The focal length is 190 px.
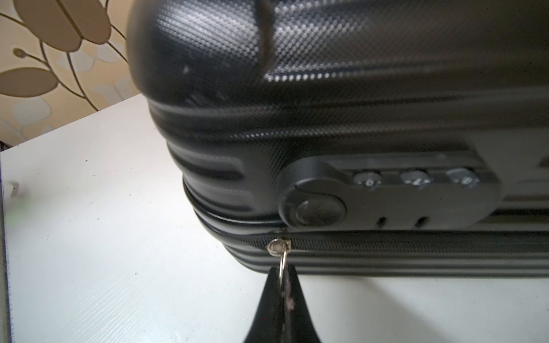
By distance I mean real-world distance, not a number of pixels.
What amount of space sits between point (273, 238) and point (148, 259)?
0.606 feet

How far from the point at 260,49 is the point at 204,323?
0.703 feet

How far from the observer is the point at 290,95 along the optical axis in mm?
59

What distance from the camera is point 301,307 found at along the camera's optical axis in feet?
0.222

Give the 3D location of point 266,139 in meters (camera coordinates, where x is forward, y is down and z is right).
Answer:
(0.069, -0.010, -0.003)

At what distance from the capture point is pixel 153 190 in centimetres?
29.2

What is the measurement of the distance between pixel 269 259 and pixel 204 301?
96mm

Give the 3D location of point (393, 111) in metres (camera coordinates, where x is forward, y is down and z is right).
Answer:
(0.059, -0.017, 0.036)

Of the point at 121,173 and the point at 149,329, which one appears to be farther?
the point at 121,173

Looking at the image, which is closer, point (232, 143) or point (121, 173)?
point (232, 143)

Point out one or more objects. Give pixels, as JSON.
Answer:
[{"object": "zipper track", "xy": [416, 246]}]

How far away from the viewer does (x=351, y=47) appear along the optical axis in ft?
0.176

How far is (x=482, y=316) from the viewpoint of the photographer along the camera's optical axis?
0.538 feet

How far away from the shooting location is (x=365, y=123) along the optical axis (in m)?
0.062

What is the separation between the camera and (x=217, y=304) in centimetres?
18.6

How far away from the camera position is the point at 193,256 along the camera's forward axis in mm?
219

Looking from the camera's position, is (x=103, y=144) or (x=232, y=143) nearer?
(x=232, y=143)

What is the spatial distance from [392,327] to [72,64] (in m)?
0.800
